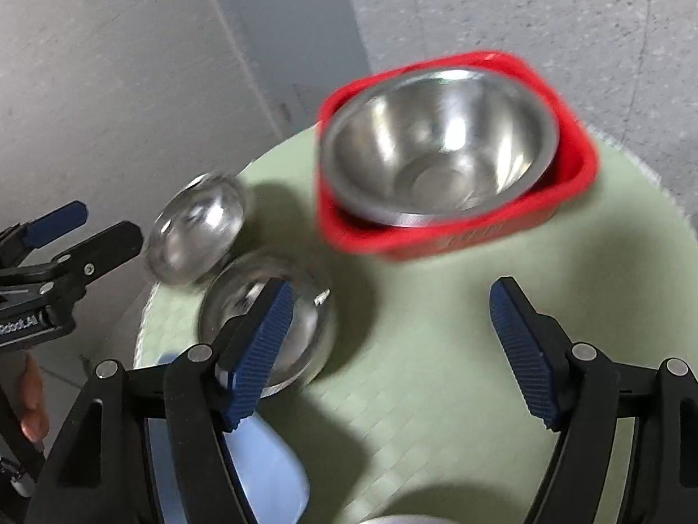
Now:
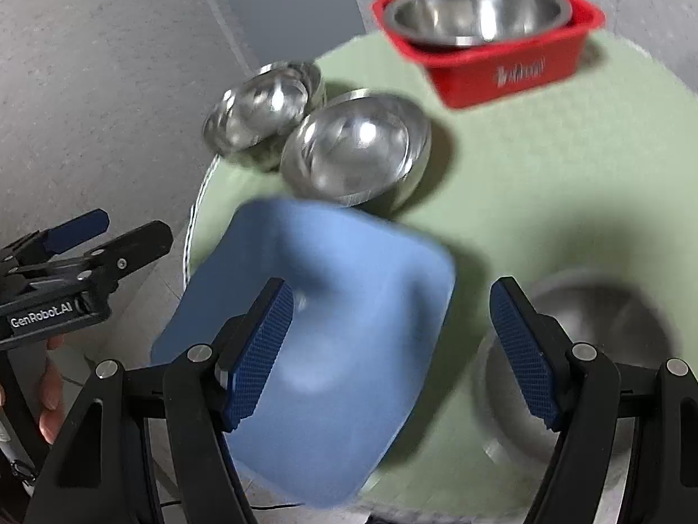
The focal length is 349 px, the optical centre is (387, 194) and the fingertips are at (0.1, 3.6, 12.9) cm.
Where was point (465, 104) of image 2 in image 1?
[399, 259]
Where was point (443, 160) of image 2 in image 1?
[363, 329]
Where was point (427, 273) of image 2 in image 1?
[281, 495]
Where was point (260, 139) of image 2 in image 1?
[198, 260]
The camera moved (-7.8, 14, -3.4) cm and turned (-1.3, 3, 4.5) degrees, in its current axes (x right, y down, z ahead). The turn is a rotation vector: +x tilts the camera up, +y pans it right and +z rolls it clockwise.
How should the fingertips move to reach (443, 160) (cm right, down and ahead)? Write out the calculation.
Same point in image 1: (363, 329)
Lens distortion: small
Without the rotation = (363, 329) rotated by (1.3, -3, -4.5) degrees = (355, 323)
Disparity in y = 323 − 160 = 163 px
Pixels from centre = 323 − 194 = 129 px
Depth = (focal length × move down − pixels from centre × move ahead) ÷ disparity = (349 × 14 − 129 × (-3.4)) ÷ 163 = (4886 − (-438.6)) ÷ 163 = 5324.6 ÷ 163 = 32.7 cm
Right of the camera ≈ 5.4 cm
Down from the camera ≈ -3.2 cm
From the fingertips = (right, down, depth) − fingertips = (5.4, -3.2, 32.7) − (0.1, 3.6, 12.9) = (5.3, -6.8, 19.8) cm
Would closing now pinch that exact spot? no
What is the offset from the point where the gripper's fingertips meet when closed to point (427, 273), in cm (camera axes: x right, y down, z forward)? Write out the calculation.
Same point in image 1: (281, 495)
Lens distortion: too large to triangulate
Depth by eye ≈ 19.3 cm
Right of the camera ≈ 2.3 cm
Down from the camera ≈ 4.5 cm
From the fingertips = (right, down, depth) − fingertips = (2.3, 4.5, 19.3) − (0.1, 3.6, 12.9) = (2.2, 0.9, 6.4) cm
Would closing now pinch that exact spot? no
